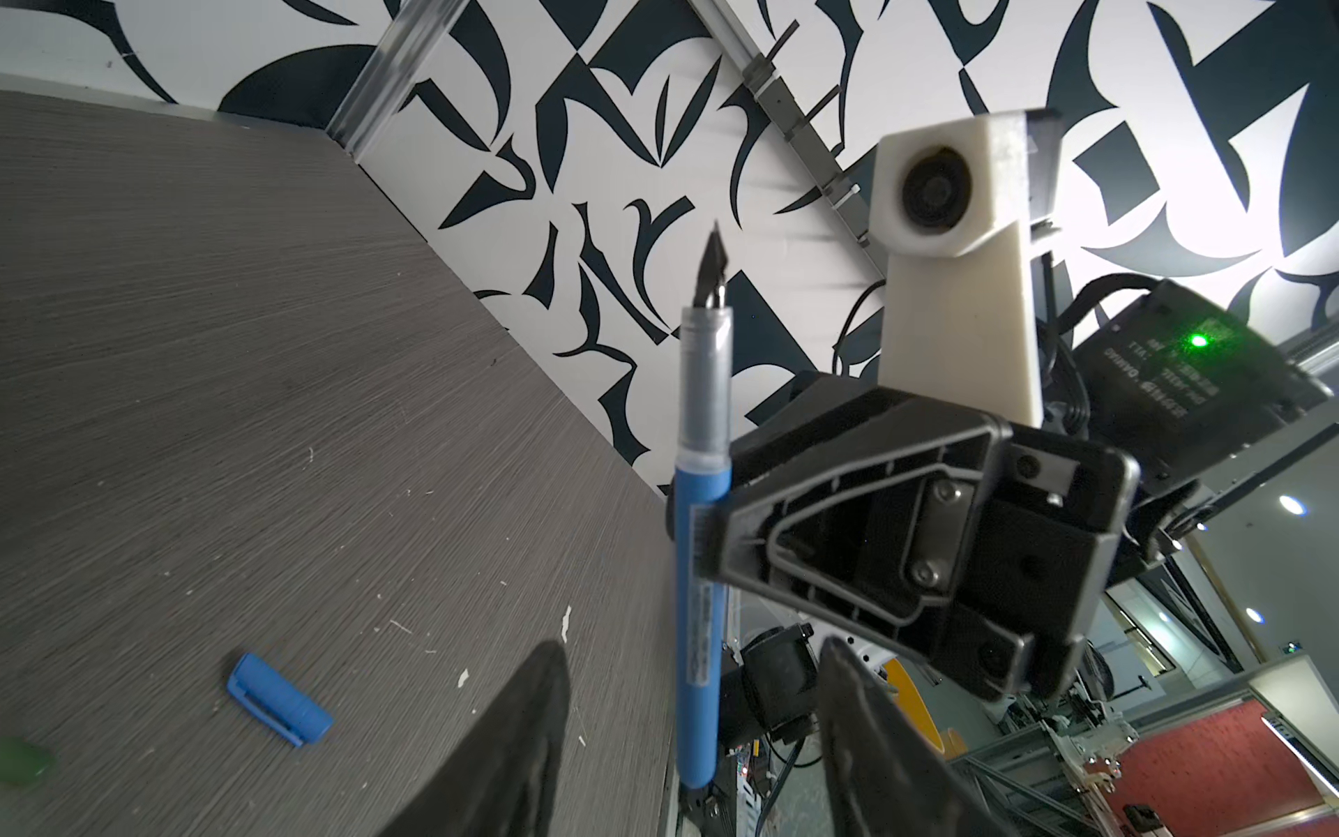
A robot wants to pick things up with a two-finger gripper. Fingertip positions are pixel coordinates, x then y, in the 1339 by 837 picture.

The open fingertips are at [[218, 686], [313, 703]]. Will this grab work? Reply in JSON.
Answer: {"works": false, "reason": "finger_hits_object"}

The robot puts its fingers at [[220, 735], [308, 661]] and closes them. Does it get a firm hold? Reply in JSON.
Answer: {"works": true}

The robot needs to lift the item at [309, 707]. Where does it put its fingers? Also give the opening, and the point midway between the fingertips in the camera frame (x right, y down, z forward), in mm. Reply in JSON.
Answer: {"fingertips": [[246, 735], [305, 674]], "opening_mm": 34, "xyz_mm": [-223, 154, 254]}

